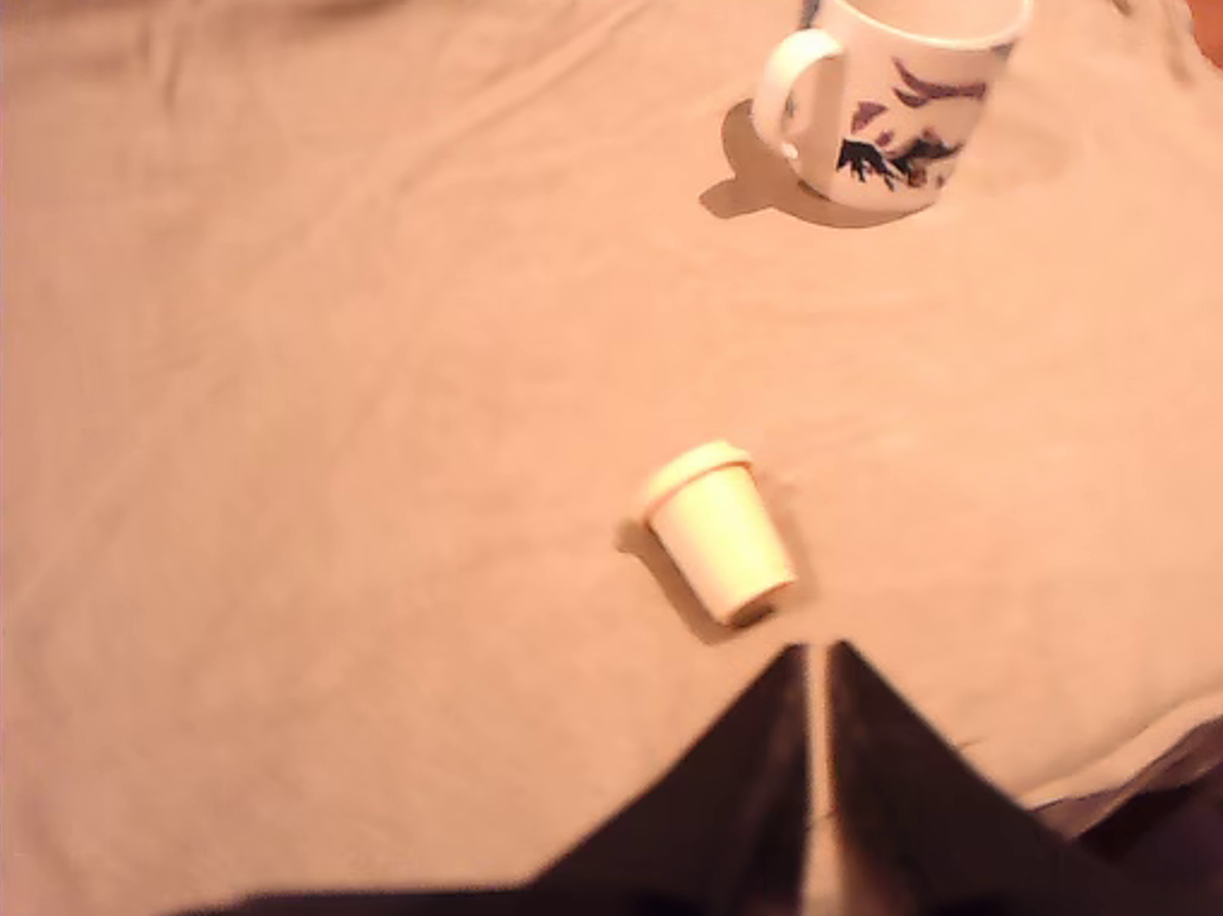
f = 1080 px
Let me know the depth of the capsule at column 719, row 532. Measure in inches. 11.2 inches
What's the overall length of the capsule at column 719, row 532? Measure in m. 0.045 meters
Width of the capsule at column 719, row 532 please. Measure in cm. 3.0 centimeters
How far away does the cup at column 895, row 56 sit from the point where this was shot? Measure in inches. 14.5 inches
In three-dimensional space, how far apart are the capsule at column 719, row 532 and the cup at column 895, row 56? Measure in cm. 18.4 centimeters
